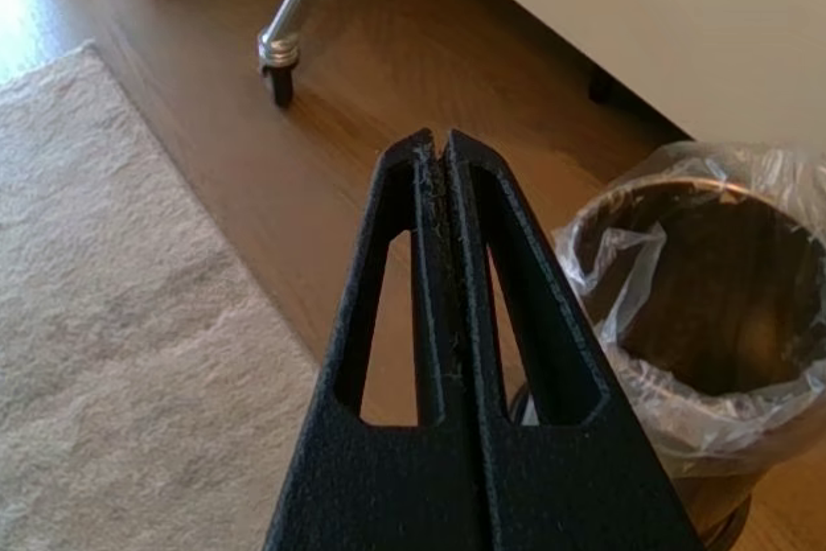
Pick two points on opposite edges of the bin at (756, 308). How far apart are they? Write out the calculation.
True size ≈ 23.8 cm
Edge pixels: (671, 144), (824, 437)
Size in pixels = √((824 − 671)² + (437 − 144)²) = 331 px
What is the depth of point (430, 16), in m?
1.276
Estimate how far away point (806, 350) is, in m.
0.609
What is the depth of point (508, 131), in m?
1.108
